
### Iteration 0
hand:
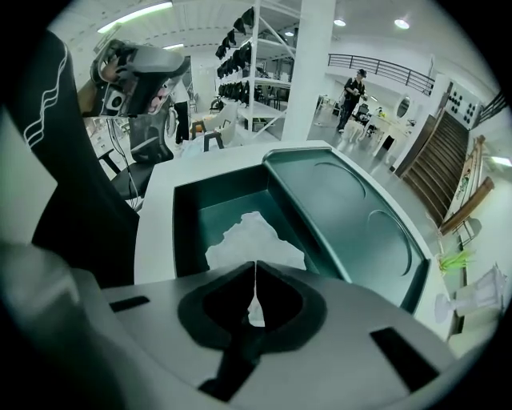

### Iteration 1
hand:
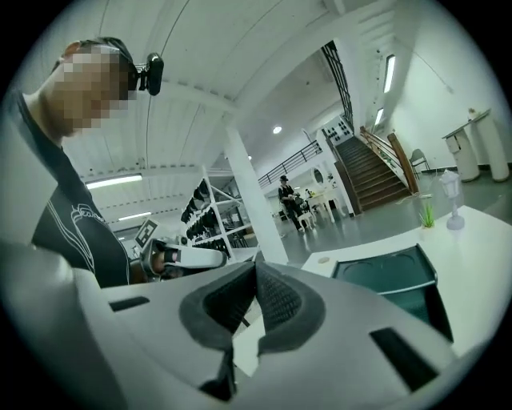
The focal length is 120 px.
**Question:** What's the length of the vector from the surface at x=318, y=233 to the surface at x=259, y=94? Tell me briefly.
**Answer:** That's roughly 279.1cm.

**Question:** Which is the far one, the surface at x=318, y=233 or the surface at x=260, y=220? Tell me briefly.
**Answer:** It would be the surface at x=318, y=233.

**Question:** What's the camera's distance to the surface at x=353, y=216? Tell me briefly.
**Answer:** It's about 226.0cm away.

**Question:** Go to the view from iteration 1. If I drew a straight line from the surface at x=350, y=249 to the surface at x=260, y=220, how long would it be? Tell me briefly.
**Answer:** That's roughly 127.3cm.

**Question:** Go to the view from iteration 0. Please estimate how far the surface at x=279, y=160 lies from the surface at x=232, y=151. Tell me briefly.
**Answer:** Estimated: 21.0cm.

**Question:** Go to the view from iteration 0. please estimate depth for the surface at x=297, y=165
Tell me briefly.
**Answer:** It's 15.2cm away.

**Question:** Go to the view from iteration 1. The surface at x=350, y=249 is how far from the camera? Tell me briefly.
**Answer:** Approximately 44.1cm.

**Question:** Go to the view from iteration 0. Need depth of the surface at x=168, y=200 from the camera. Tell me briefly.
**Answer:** Estimated at 20.7cm.

